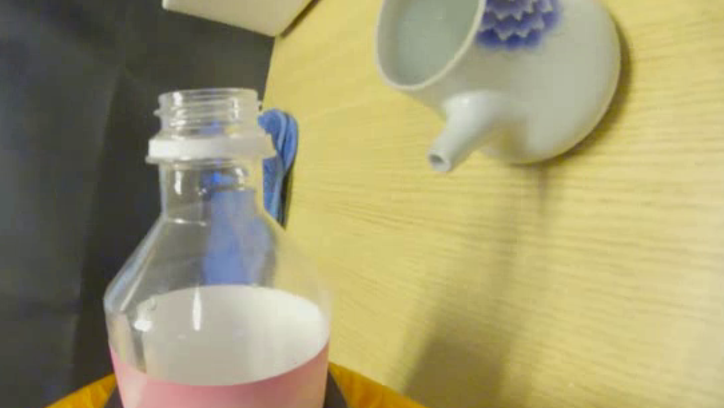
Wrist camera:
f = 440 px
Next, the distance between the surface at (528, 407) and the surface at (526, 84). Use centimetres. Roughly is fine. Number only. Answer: 14
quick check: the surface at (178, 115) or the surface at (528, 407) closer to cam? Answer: surface at (178, 115)
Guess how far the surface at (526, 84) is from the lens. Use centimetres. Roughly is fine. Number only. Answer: 13
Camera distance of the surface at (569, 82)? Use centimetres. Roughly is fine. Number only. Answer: 13
